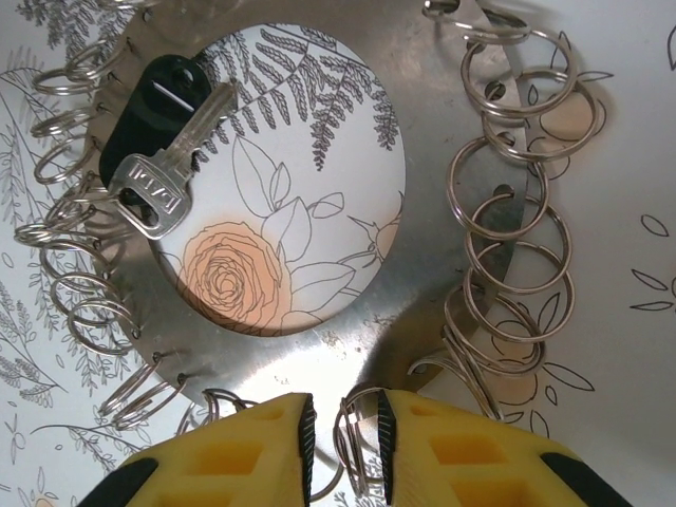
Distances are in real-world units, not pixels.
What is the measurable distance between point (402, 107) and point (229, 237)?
2.42 inches

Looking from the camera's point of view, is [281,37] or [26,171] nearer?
[281,37]

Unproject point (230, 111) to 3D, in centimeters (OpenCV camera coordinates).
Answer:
(-3.2, -4.2, 12.1)

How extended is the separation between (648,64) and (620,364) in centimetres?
6.3

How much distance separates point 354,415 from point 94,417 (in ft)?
0.335

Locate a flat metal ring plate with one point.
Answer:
(423, 275)

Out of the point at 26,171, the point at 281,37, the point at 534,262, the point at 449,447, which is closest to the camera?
the point at 449,447

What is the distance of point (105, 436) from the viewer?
14.7 centimetres

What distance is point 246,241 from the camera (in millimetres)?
121

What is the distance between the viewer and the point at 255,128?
11.8 centimetres

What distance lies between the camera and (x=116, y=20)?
13.6 cm

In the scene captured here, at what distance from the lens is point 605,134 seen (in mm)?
87

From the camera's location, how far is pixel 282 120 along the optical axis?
0.115m

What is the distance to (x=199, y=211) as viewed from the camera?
0.416ft

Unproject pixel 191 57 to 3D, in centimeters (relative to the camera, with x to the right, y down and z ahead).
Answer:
(-4.5, -6.0, 12.4)

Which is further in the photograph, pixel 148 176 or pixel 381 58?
pixel 148 176

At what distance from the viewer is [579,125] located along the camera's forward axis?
8.8 centimetres

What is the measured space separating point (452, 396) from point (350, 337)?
2.9 centimetres
